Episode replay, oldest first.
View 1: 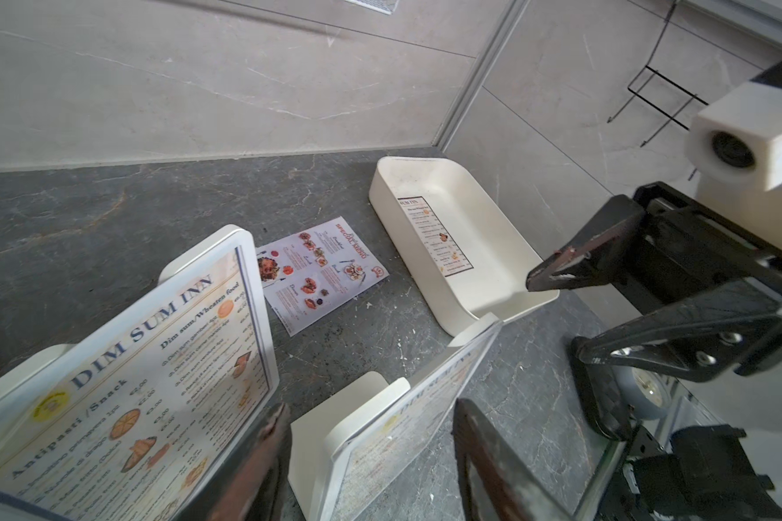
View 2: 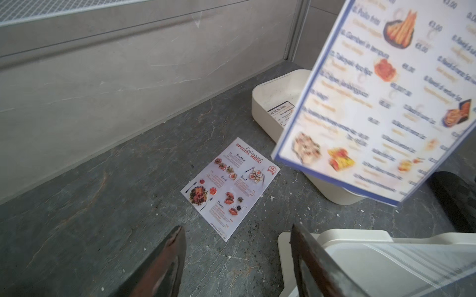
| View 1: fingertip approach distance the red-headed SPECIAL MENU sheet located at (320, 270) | 34.4 centimetres |
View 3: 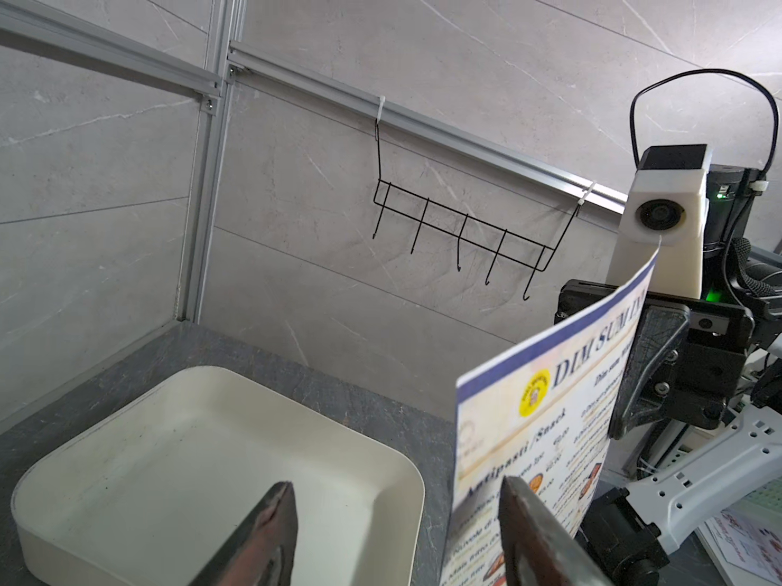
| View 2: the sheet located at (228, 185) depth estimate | 38.5 centimetres |
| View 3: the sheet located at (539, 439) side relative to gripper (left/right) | right |
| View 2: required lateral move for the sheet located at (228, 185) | left |
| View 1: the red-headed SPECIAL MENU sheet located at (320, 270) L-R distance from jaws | 8.2 centimetres to the left |
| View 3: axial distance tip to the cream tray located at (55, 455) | 17.8 centimetres |
